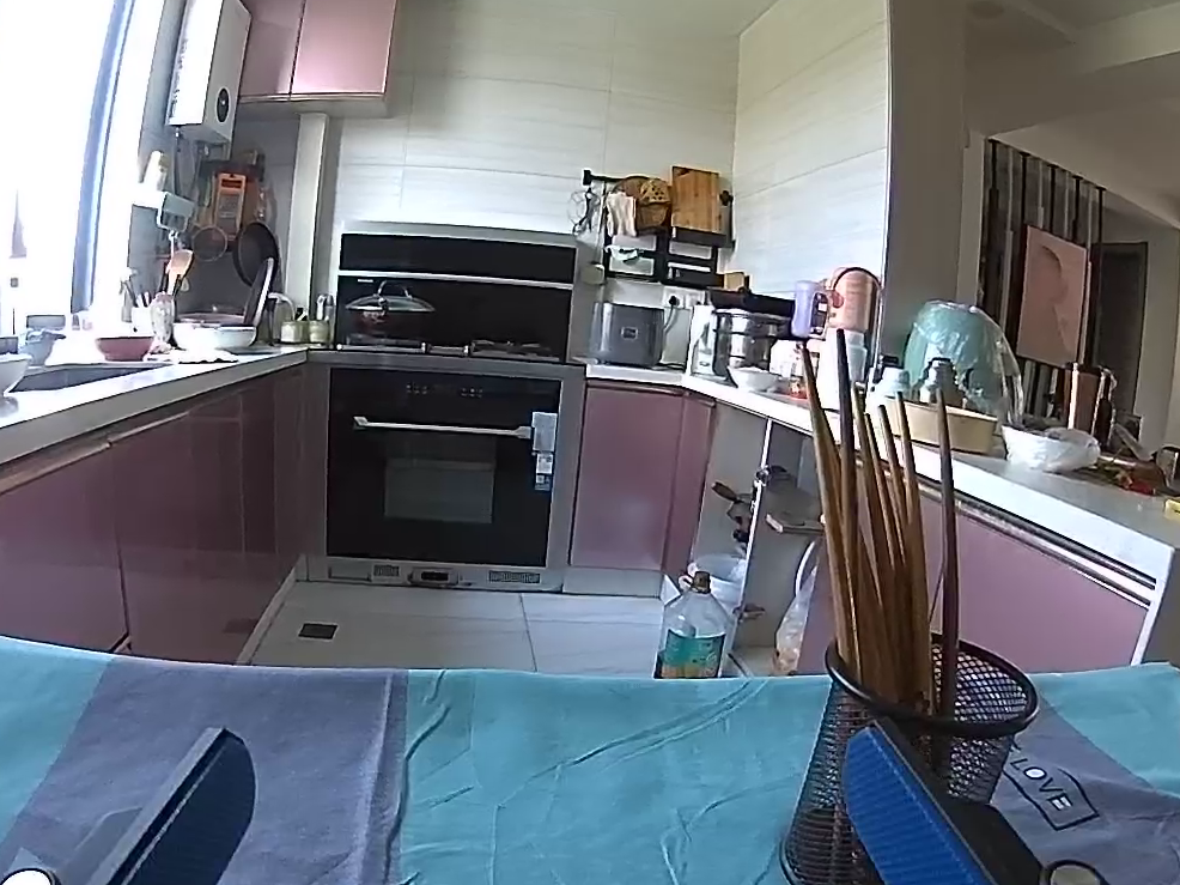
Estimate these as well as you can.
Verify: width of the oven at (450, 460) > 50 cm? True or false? true
